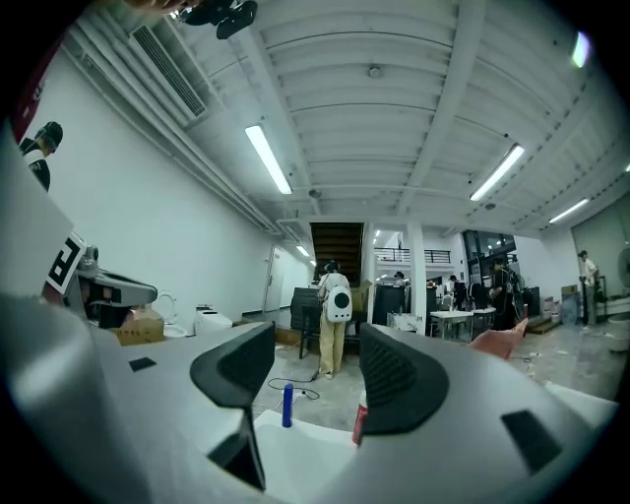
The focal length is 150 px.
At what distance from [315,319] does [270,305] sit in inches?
90.33

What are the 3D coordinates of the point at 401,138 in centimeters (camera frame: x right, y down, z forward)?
(105.1, -138.9, 145.2)

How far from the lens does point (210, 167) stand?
1671 millimetres

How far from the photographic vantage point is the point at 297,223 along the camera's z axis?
3.860m

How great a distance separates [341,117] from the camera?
4.414ft

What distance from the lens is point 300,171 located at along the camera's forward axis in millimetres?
2017

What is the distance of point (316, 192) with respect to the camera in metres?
2.173

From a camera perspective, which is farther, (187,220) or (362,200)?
(362,200)

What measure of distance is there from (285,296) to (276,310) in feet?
2.944

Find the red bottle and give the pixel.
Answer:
(359, 422)

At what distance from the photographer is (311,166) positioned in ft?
7.058

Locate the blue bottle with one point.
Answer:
[286,407]

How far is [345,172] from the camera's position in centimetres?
221.2

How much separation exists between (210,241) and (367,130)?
115.24 inches

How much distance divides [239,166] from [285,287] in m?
4.528

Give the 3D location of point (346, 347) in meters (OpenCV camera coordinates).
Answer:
(0.542, 1.806, 2.379)

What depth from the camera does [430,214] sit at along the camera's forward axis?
9.258 feet

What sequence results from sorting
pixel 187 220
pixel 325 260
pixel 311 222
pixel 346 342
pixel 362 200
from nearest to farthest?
1. pixel 187 220
2. pixel 346 342
3. pixel 362 200
4. pixel 311 222
5. pixel 325 260

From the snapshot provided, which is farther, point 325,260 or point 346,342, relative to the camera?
point 325,260
